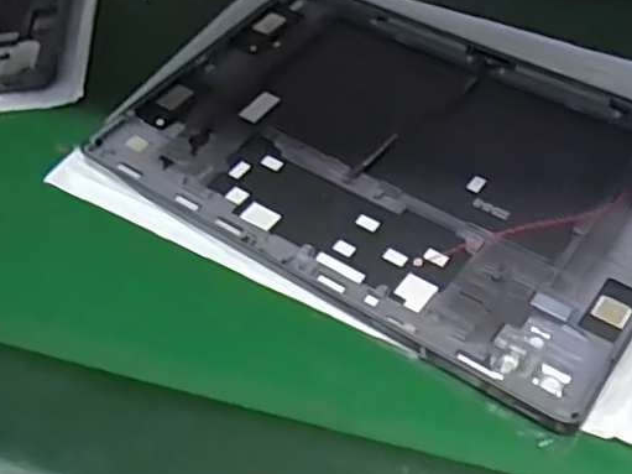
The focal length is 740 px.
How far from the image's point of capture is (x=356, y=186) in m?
0.330

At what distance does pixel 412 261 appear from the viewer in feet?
0.986

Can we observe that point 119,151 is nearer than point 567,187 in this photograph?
No

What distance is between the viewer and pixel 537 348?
268 mm

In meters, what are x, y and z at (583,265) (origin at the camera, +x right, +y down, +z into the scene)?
(0.107, 0.011, 0.289)

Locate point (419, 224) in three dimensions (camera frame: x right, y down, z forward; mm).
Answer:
(44, -5, 314)

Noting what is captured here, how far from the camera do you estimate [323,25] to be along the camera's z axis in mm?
406

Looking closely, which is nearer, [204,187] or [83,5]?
[204,187]

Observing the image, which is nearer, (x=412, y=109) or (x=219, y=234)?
(x=219, y=234)

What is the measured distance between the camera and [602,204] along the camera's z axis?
0.306m

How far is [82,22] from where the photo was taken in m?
0.422

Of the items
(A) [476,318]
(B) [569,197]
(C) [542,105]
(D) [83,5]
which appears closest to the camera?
(A) [476,318]

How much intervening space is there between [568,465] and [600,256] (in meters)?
0.089

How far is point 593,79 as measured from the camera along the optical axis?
356mm

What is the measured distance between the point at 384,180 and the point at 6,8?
242mm

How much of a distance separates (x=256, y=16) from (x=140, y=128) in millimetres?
97

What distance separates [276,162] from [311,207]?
0.113 feet

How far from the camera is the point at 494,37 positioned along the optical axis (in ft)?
1.253

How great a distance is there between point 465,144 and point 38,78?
22.4 cm

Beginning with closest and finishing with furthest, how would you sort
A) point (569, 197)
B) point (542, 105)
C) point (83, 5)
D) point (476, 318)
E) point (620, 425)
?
1. point (620, 425)
2. point (476, 318)
3. point (569, 197)
4. point (542, 105)
5. point (83, 5)

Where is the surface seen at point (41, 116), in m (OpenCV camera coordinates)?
(-0.134, -0.059, 0.385)

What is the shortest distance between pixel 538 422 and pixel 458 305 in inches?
2.15

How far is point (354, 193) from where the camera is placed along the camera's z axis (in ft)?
1.074
